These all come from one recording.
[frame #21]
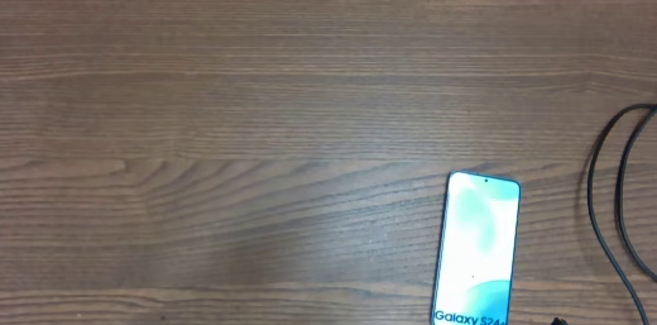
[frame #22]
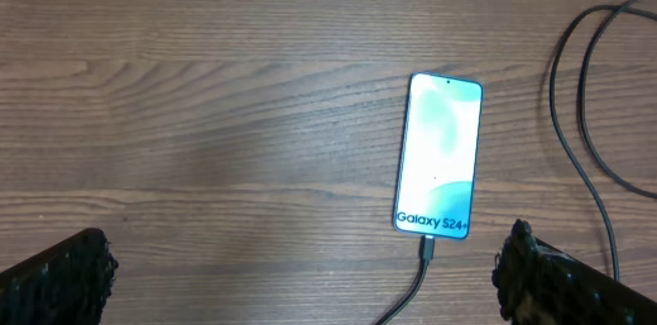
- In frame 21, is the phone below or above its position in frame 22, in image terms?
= below
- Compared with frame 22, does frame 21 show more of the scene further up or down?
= up
